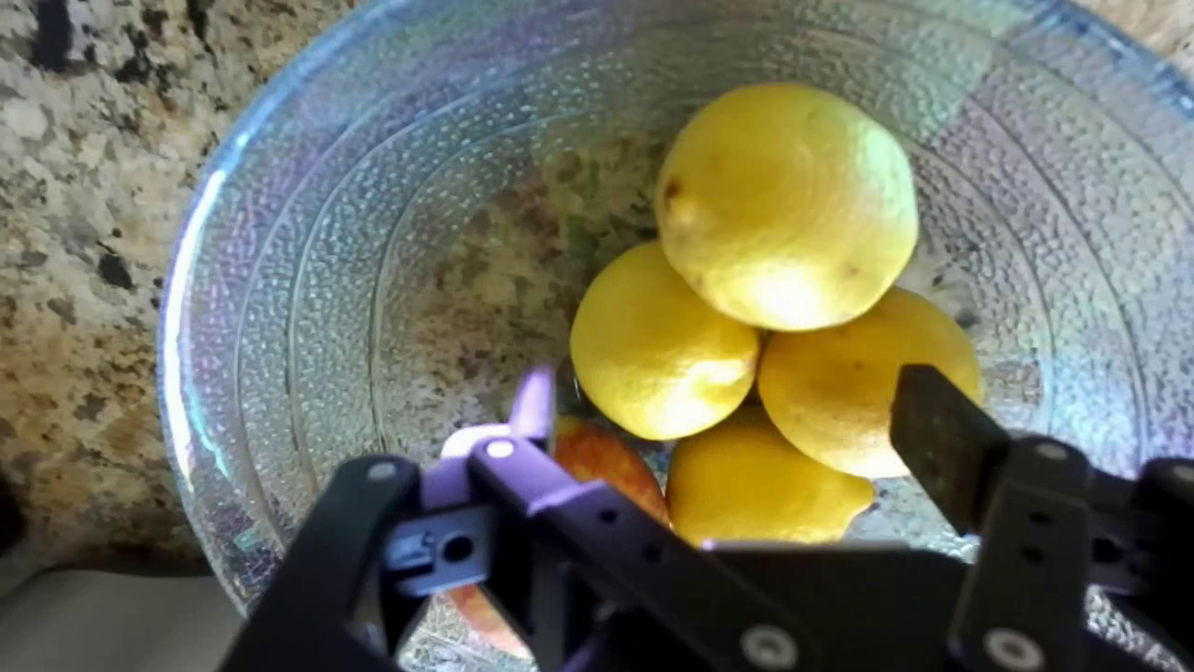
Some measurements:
Quick check: width of the lemon at pixel (785,194)? In mm, please.

62 mm

What is the depth value of the lemon at pixel (785,194)? In mm, please.

151 mm

